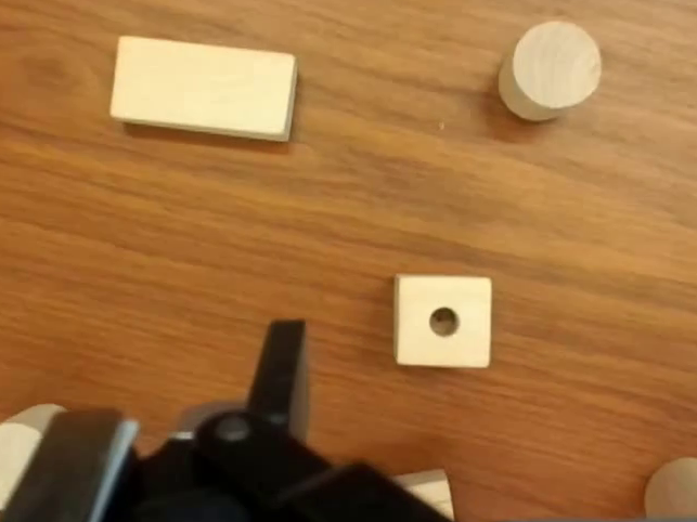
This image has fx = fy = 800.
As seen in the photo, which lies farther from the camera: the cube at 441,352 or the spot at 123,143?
The spot at 123,143.
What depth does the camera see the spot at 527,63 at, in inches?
10 in.
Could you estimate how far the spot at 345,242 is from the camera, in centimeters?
29 cm.
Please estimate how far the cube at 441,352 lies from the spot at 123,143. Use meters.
0.14 m.
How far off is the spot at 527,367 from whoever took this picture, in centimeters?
28 cm.
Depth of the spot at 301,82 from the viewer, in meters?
0.29 m.
